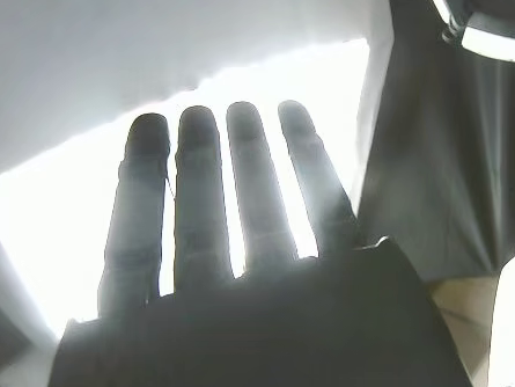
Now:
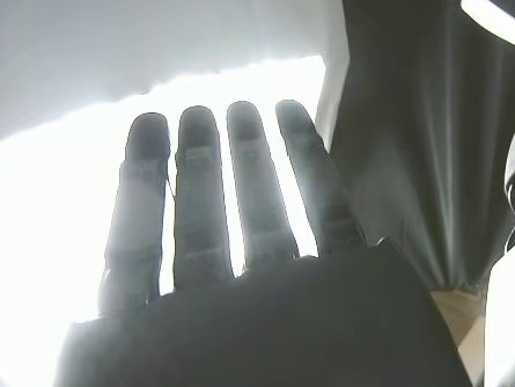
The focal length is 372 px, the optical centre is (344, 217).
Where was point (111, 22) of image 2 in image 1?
[156, 17]
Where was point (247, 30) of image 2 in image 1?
[289, 16]
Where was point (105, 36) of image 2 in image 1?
[151, 32]
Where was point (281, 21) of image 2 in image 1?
[323, 4]
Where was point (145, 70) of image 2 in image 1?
[190, 63]
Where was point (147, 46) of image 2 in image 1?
[192, 39]
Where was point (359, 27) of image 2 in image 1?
[403, 4]
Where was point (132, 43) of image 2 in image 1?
[177, 37]
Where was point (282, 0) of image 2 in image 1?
out of view
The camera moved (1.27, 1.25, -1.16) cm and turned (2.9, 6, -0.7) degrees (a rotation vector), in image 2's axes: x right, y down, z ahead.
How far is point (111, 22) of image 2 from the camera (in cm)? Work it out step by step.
Same point in image 1: (156, 17)
Lens distortion: too large to triangulate
Depth by eye ≈ 39.4 cm
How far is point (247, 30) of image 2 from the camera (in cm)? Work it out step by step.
Same point in image 1: (289, 16)
Lens distortion: small
With the camera's turn undone = (289, 16) rotated by (-2.9, -6, 0.7) degrees = (253, 35)
Parallax in x = 253 - 247 = 6 px, too small to triangulate
Depth by eye ≈ 54.1 cm
